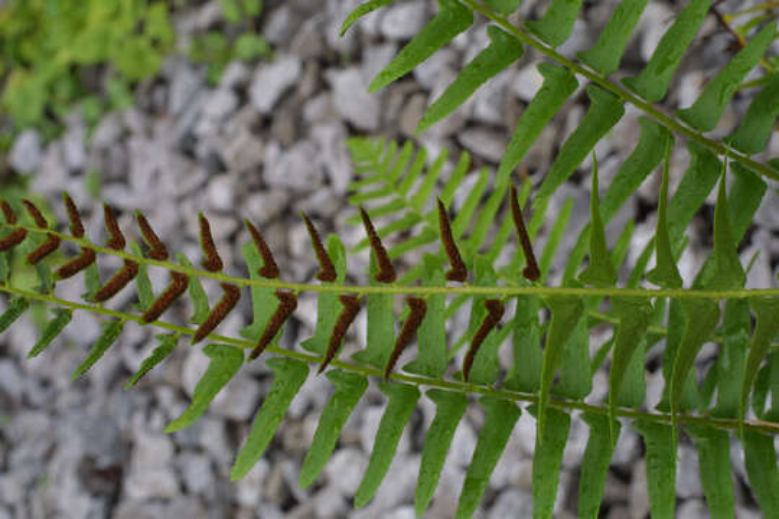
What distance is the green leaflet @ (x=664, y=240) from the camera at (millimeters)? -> 338mm
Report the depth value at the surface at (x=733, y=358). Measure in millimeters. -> 432mm
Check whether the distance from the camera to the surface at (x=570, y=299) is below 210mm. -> Nope
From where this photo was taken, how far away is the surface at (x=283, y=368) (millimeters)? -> 394mm
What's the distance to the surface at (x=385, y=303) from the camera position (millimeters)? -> 402mm
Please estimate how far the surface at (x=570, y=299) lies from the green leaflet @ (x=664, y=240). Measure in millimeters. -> 32mm
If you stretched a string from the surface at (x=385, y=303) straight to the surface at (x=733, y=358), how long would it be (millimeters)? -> 132mm
